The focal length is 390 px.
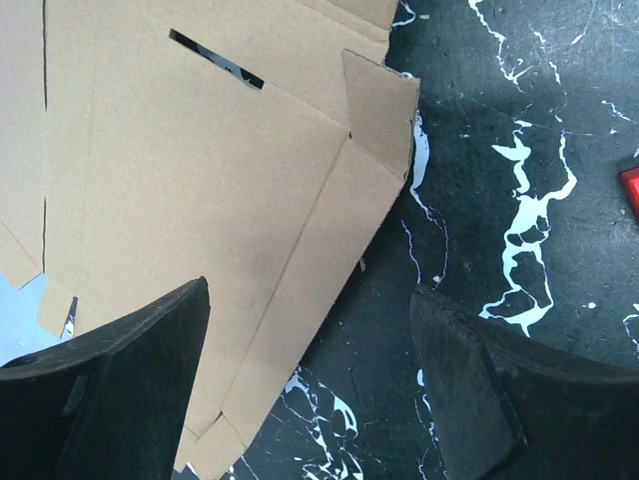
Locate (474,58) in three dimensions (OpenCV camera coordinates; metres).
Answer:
(0.063, -0.071, 0.149)

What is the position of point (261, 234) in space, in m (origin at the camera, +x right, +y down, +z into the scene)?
(-0.023, -0.004, 0.175)

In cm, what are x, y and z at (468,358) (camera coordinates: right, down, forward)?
(3.7, 2.7, 9.2)

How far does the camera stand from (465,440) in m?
0.094

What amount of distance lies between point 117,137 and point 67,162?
4.8 cm

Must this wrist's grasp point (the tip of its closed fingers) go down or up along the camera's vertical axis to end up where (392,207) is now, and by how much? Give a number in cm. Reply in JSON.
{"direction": "up", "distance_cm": 3.5}

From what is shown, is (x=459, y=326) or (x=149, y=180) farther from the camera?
(x=149, y=180)

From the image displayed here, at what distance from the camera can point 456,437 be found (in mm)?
100

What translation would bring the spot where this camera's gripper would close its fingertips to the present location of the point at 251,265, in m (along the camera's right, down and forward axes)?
(-0.027, -0.008, 0.034)

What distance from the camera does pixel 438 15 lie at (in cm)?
15.0

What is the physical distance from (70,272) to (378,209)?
0.225 meters

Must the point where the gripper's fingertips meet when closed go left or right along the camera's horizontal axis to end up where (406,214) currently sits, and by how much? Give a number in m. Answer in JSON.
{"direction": "right", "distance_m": 0.046}

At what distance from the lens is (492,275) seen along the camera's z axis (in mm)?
171

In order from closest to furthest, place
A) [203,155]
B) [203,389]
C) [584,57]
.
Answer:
[584,57], [203,155], [203,389]

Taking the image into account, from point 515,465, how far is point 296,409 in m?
0.202

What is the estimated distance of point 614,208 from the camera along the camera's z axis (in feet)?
0.470

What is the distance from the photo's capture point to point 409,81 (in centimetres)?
10.2

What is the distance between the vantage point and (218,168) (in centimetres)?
17.7

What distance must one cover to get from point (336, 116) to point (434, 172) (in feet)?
0.175

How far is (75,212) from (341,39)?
0.194 metres

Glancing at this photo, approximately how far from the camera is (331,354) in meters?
0.228

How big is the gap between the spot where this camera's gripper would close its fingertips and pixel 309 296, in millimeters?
24

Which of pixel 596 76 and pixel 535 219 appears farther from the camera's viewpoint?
pixel 535 219

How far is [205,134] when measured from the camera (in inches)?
6.85

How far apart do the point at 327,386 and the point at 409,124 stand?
17.5cm

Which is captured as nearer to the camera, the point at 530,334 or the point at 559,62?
the point at 559,62

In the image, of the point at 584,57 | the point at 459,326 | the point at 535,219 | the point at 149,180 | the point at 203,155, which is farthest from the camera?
the point at 149,180
